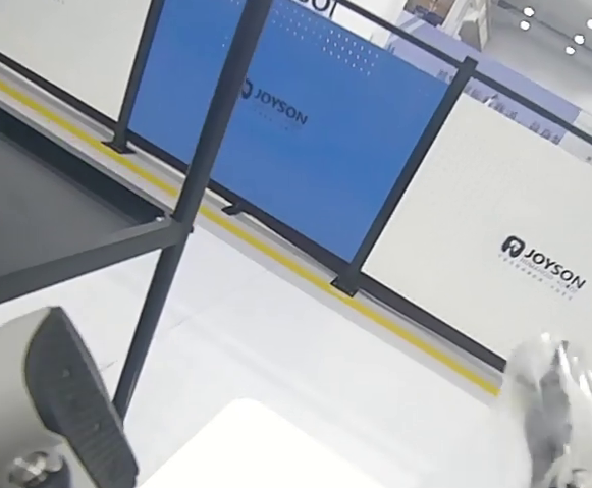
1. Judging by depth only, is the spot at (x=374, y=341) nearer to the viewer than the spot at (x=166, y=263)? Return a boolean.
false
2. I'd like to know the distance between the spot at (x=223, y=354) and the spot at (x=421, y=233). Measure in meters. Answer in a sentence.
distance from the spot at (x=223, y=354) to the spot at (x=421, y=233) is roughly 1.18 metres
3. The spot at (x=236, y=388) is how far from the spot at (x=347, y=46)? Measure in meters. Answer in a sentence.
The direct distance between the spot at (x=347, y=46) and the spot at (x=236, y=388) works out to 1.57 metres.
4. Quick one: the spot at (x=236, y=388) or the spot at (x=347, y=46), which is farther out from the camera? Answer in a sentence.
In terms of distance to the camera, between the spot at (x=347, y=46) and the spot at (x=236, y=388) the larger belongs to the spot at (x=347, y=46).
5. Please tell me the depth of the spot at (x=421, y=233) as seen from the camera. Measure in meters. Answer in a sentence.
From where the picture was taken, the spot at (x=421, y=233) is about 2.35 metres away.
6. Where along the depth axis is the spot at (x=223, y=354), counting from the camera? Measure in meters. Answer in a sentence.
From the viewpoint of this photo, the spot at (x=223, y=354) is 1.64 metres away.
